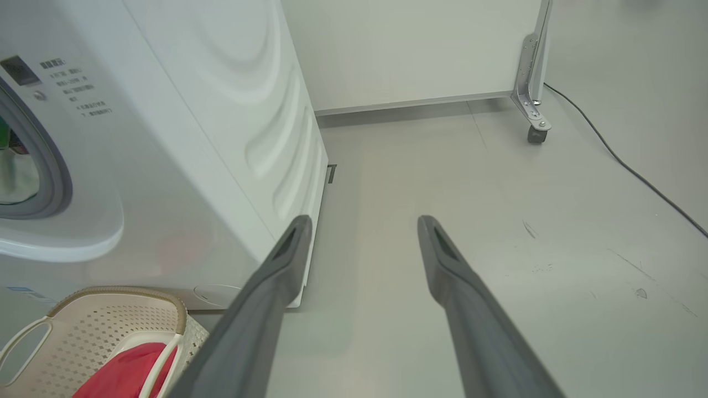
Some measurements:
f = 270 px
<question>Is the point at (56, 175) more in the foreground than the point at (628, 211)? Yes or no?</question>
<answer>Yes.</answer>
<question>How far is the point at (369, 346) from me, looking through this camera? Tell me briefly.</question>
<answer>Looks like 49 cm.</answer>
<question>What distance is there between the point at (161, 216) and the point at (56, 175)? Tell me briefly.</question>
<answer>It comes to 13 cm.</answer>
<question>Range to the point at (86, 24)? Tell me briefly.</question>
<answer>The depth is 18 cm.</answer>
